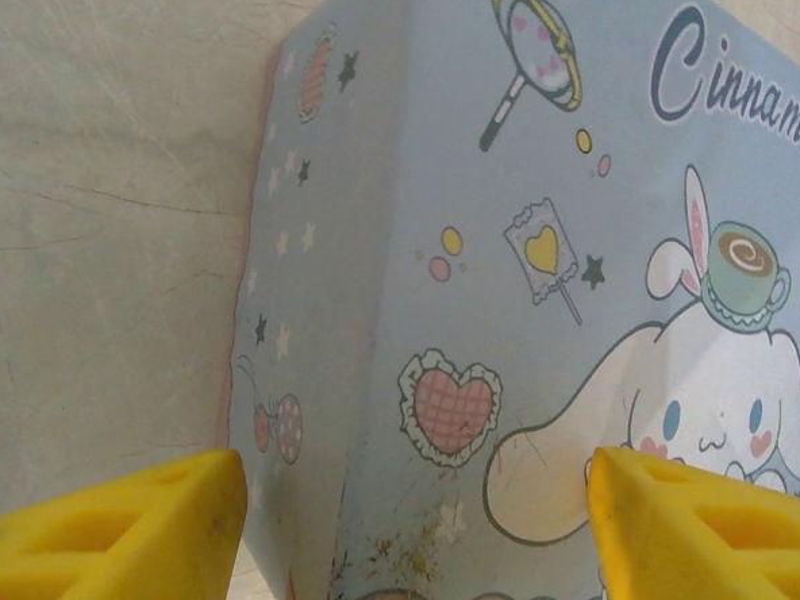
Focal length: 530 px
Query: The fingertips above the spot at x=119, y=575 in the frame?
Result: yes
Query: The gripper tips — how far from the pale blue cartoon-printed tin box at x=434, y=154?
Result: 6 centimetres
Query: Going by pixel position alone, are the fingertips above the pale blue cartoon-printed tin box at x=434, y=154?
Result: no
